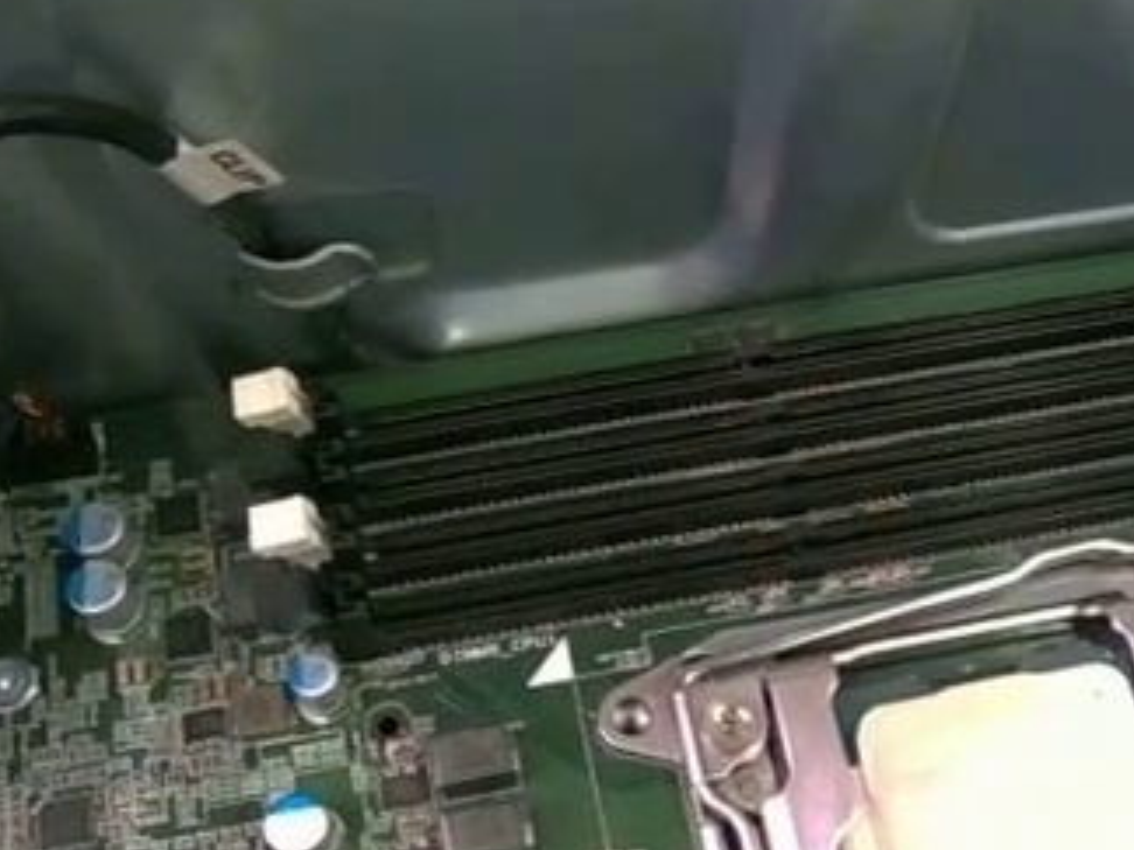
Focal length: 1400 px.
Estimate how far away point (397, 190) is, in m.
0.18
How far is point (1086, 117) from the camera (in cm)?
19.6
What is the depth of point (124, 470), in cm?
20.1
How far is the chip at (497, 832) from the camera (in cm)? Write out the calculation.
Physical size ≈ 1.1 cm
Edges: (442, 842), (528, 828)
Size in the image = √((528 − 442)² + (842 − 828)²) = 87 px
Distance = focal length × physical size / size in the image = 1400 × 1.1 / 87 = 17.7 cm
